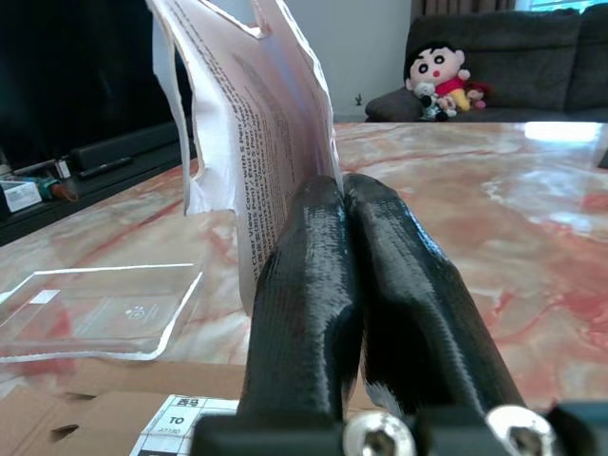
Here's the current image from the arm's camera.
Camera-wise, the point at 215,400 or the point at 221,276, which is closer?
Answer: the point at 215,400
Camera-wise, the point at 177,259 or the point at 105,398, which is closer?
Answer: the point at 105,398
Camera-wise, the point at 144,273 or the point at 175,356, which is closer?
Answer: the point at 175,356
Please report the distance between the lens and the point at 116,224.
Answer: 475 mm
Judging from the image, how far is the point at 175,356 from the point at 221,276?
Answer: 90 mm
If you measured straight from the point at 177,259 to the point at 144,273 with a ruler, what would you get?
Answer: 31 mm
